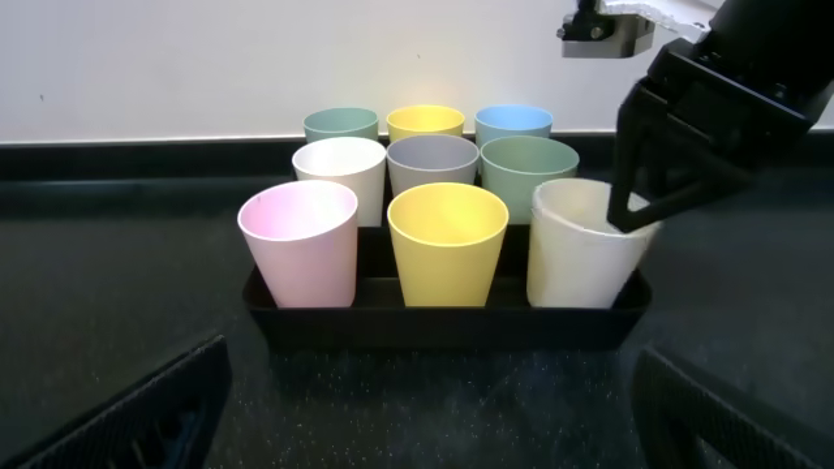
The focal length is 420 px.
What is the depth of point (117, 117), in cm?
46.9
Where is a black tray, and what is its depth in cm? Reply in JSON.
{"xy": [443, 323], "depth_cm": 26.5}
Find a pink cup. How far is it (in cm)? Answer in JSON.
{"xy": [302, 241], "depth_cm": 24.1}
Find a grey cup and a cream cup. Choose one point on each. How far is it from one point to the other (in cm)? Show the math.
Grey cup: pixel (433, 159), depth ≈ 37.1 cm
Cream cup: pixel (583, 248), depth ≈ 23.9 cm
Difference across the image ≈ 10.7 cm
Depth difference = 37.1 − 23.9 = 13.2 cm
Straight-line distance = √(difference across the image² + depth difference²) = √(10.7² + 13.2²) = 17.0 cm
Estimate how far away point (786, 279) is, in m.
0.332
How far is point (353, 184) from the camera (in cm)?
32.2
